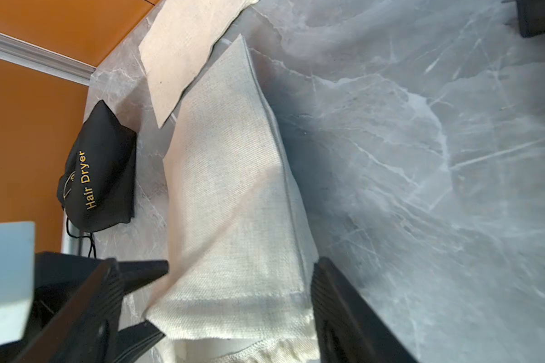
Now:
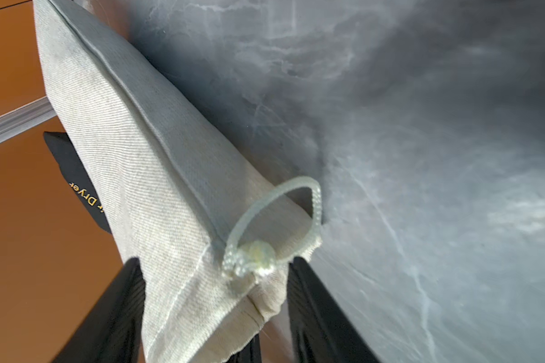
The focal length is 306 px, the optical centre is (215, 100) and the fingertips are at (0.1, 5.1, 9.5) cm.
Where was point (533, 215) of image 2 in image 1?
out of view
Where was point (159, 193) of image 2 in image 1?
[276, 231]
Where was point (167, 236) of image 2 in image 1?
[265, 257]
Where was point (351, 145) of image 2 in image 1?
[424, 296]
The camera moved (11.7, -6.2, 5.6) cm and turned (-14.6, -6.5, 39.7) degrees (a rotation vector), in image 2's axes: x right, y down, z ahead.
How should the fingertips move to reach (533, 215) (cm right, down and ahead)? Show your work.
Same point in image 1: out of view, so can't triangulate
Estimated depth: about 8.0 cm
Right of the camera: about 8.4 cm
Down from the camera: about 2.8 cm
Offset = (right, down, depth) - fingertips = (8.4, 2.8, 8.0) - (0.1, 5.1, 9.5) = (8.3, -2.3, -1.5) cm
Would closing now pinch that exact spot? no
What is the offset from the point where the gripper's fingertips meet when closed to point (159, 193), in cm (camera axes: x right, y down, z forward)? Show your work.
Same point in image 1: (276, 231)
Lens distortion: small
Corrected for the turn = (276, 231) rotated by (14.6, 6.5, -39.7) degrees = (351, 77)
Parallax in x = 351 - 159 = 192 px
Pixels from centre = 351 - 215 = 136 px
Depth = (focal length * move right - pixels from centre * move ahead) / parallax = (306 * 11.7 - 136 * 5.6) / 192 = (3580.2 - 761.6) / 192 = 2818.6 / 192 = 14.7 cm
Right of the camera: about -2.7 cm
Down from the camera: about 4.2 cm
Offset = (right, down, depth) - fingertips = (-2.7, 4.2, 14.7) - (0.1, 5.1, 9.5) = (-2.8, -0.9, 5.2) cm
Would closing now pinch that exact spot? no
